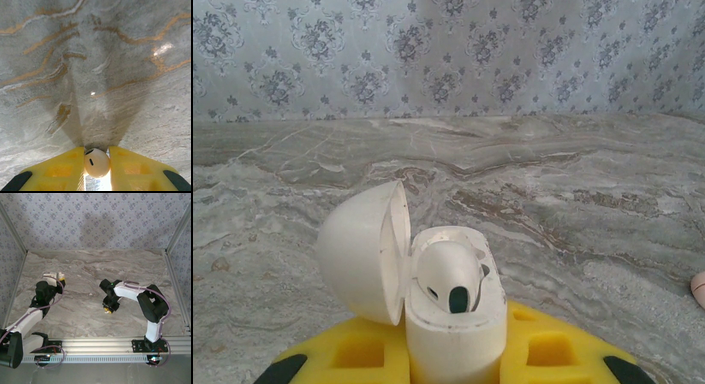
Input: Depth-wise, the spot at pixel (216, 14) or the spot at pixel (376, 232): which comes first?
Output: spot at pixel (376, 232)
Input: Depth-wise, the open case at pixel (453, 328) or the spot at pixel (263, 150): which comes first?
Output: open case at pixel (453, 328)
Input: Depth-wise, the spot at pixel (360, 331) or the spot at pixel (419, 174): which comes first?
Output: spot at pixel (360, 331)
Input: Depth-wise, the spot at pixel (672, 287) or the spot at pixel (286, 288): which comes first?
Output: spot at pixel (286, 288)
